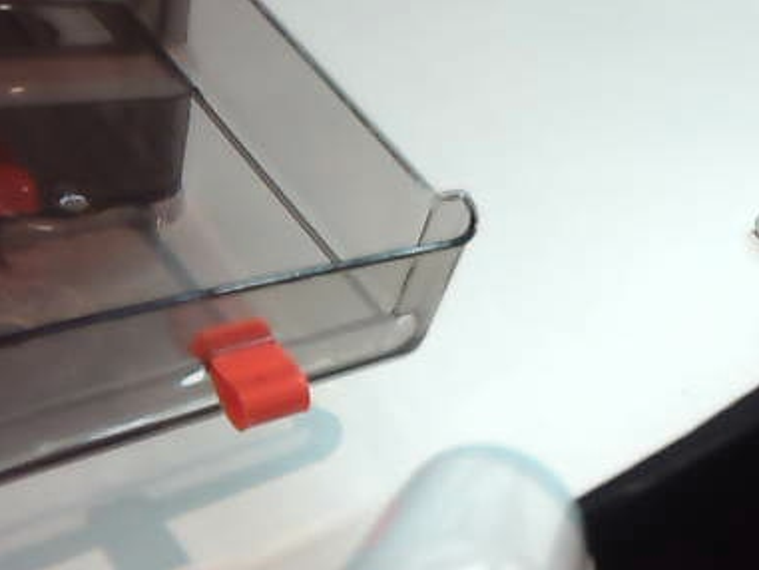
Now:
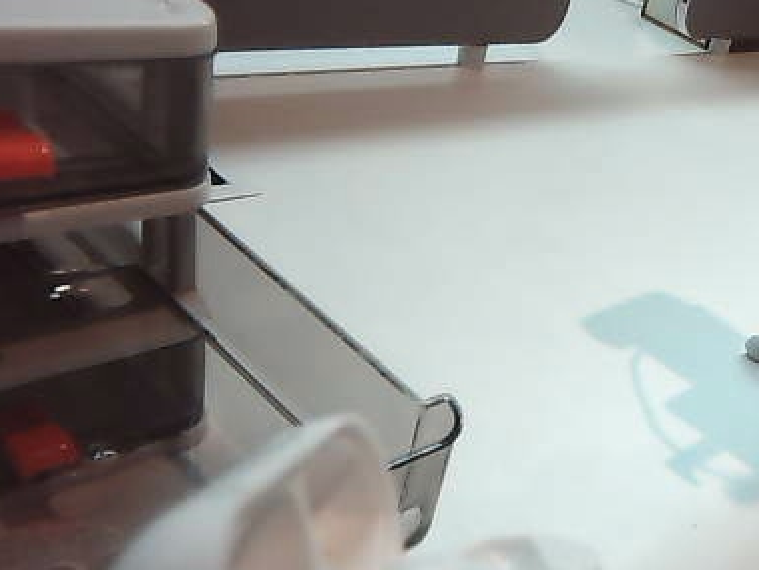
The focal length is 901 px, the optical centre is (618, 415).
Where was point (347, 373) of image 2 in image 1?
[354, 154]
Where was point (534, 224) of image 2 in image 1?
[550, 56]
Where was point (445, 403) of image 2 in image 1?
[460, 201]
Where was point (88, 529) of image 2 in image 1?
[43, 289]
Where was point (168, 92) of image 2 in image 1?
out of view
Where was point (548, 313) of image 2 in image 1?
[556, 152]
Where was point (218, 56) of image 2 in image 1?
out of view
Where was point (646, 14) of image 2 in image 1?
out of view
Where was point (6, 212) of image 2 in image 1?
out of view
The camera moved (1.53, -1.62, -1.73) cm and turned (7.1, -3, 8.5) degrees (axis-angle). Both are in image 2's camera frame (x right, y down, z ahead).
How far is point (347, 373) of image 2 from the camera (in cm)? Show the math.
Match in image 1: (354, 154)
Lens distortion: small
Corrected for the turn = (354, 154) rotated by (-7.1, 3, -8.5) degrees = (384, 310)
Parallax in y = 310 - 373 = -63 px
Pixels from centre = 310 - 415 = -105 px
Depth = (focal length × move down - pixels from centre × move ahead) / parallax = (901 × (-1.62) - (-105) × (-1.73)) / (-63) = (-1459.62 - 181.65) / (-63) = -1641.27 / (-63) = 26.1 cm
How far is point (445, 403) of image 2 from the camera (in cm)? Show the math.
Match in image 1: (460, 201)
Lens distortion: small
Corrected for the turn = (460, 201) rotated by (-7.1, 3, -8.5) degrees = (490, 338)
Parallax in y = 338 - 403 = -65 px
Pixels from centre = 338 - 415 = -77 px
Depth = (focal length × move down - pixels from centre × move ahead) / parallax = (901 × (-1.62) - (-77) × (-1.73)) / (-65) = (-1459.62 - 133.21) / (-65) = -1592.83 / (-65) = 24.5 cm
